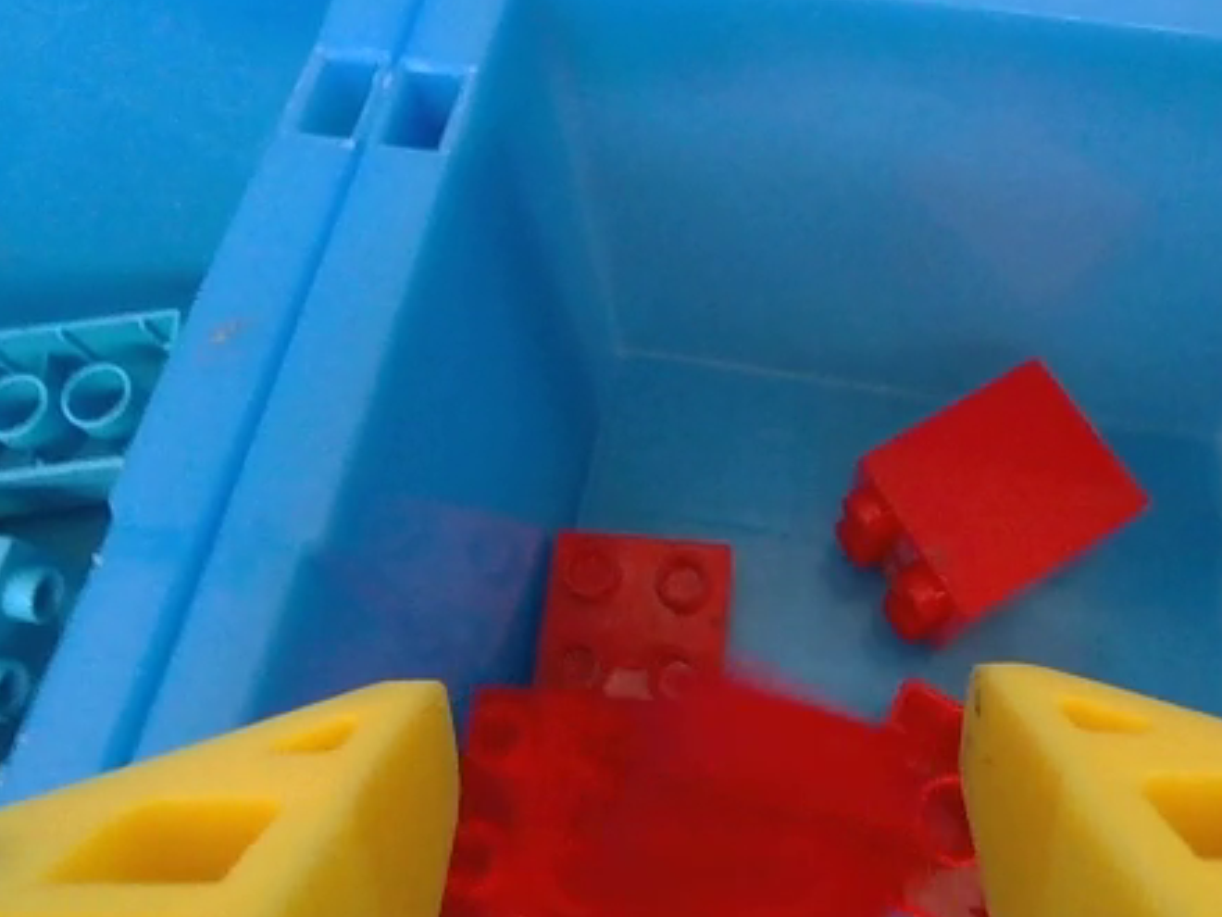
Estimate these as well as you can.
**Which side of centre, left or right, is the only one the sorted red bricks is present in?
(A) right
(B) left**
A

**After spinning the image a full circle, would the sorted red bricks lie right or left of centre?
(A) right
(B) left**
A

